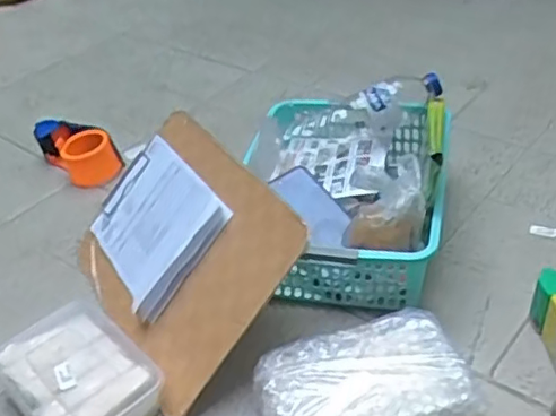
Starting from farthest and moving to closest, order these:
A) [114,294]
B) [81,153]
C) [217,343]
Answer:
[81,153] > [114,294] > [217,343]

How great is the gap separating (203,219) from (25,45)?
1080 mm

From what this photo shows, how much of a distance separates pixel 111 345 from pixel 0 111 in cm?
76.3

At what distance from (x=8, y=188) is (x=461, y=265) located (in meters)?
0.697

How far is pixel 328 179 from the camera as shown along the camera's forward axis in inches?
34.51

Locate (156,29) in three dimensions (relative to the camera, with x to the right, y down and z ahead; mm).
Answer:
(-269, -394, 1505)

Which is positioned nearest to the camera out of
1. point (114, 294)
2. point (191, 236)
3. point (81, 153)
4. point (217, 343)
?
point (217, 343)

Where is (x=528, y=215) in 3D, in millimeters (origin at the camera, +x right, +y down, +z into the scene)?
(321, 9, 870)

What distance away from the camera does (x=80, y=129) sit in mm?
1088

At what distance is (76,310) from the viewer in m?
0.755

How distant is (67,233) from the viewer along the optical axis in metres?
0.956

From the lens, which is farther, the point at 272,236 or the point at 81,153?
the point at 81,153

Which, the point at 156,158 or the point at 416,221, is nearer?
the point at 416,221

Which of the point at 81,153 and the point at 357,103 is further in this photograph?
the point at 81,153

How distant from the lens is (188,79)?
4.291 ft

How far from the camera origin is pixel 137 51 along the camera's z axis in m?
1.447

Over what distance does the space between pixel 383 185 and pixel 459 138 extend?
325 millimetres

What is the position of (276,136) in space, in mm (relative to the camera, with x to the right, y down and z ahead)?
(-2, -95, 899)

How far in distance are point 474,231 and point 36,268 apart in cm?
56.7

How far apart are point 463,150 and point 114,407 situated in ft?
1.981

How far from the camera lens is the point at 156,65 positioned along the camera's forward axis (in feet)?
4.576

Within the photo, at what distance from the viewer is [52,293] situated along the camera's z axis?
0.863 metres

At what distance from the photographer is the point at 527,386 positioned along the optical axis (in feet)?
2.166
